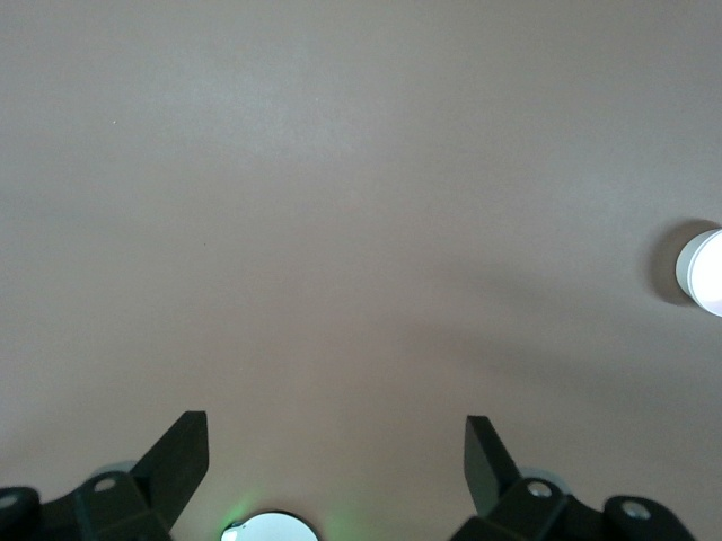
farthest of pixel (265, 462) and pixel (336, 173): pixel (265, 462)
pixel (509, 258) distance to camera: 60.2cm
camera-to-pixel (668, 204) distance: 57.4cm
viewer distance to pixel (641, 249): 58.8cm
pixel (597, 322) z-depth: 61.0cm
